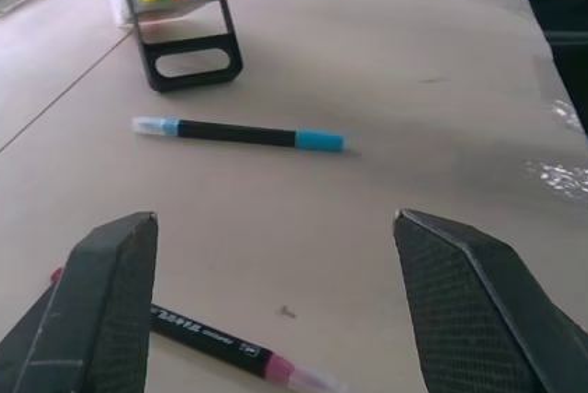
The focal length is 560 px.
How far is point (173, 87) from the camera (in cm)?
42.4
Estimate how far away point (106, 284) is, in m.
0.073
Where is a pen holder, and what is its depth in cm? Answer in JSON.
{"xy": [151, 49], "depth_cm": 41.7}
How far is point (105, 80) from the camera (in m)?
0.442
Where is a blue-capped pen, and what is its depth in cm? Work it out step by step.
Location: (316, 140)
Endpoints: (132, 124), (342, 143)
Size in pixels = sqrt((342 - 132)^2 + (143 - 124)^2) = 211 px
Physical size: about 14.3 cm
Depth = focal length * physical size / size in pixels = 560 * 14.3 / 211 = 38.0 cm
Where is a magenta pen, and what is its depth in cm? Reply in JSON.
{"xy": [250, 357], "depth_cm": 23.5}
